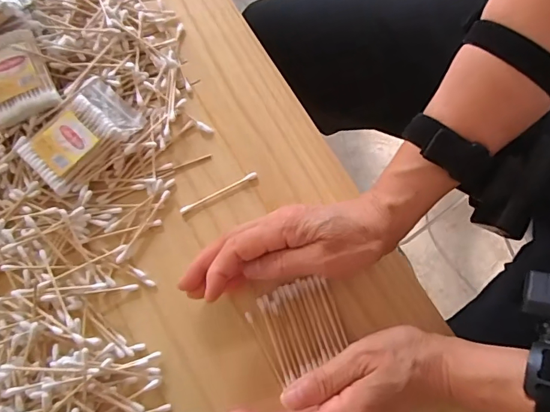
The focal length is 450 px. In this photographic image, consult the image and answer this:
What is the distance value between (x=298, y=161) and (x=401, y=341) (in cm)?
17.3

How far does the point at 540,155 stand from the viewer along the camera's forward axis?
0.309 meters

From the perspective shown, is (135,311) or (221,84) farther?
(221,84)

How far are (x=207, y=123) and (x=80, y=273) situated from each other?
6.51 inches

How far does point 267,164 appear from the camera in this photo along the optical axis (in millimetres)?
390

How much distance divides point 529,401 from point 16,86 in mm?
429

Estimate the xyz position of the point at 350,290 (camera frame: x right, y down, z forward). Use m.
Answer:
(0.060, 0.067, 0.355)

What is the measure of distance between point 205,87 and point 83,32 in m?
0.113

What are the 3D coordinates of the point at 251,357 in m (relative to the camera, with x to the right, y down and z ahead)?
(-0.019, 0.118, 0.348)

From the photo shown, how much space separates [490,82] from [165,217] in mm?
260

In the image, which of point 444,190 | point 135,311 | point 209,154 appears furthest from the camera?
point 209,154

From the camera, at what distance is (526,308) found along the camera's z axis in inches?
11.29

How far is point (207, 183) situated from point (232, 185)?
22 millimetres

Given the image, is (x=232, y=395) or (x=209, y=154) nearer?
(x=232, y=395)

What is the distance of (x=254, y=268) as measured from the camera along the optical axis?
1.043 feet

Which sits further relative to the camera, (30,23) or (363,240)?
(30,23)

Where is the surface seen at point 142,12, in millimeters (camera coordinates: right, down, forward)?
(-124, -181, 419)

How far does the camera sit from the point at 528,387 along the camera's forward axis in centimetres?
25.5

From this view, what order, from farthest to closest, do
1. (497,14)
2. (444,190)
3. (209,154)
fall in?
1. (209,154)
2. (444,190)
3. (497,14)

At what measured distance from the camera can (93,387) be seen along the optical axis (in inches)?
12.61

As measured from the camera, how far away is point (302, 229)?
0.993 ft

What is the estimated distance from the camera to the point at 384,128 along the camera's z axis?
1.643ft

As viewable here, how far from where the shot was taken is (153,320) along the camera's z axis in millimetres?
352
